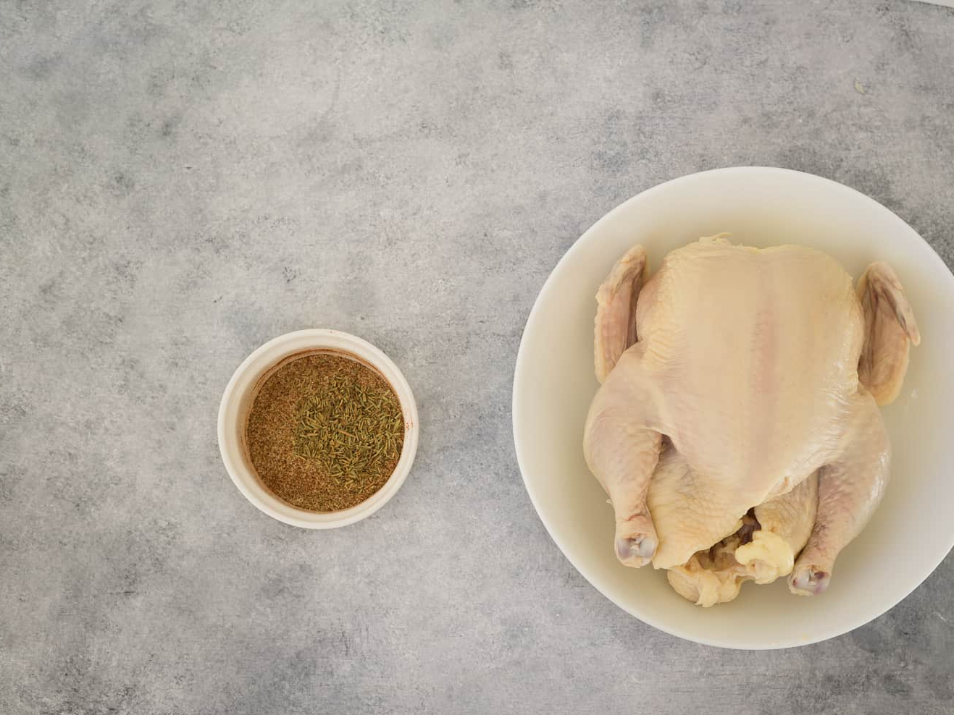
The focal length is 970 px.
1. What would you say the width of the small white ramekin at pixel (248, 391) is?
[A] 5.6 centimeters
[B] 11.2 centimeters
B
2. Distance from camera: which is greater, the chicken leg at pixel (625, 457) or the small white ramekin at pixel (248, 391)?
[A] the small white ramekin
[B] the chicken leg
A
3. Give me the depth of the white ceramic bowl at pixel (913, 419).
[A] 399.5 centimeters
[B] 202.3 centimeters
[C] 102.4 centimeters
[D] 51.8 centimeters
D
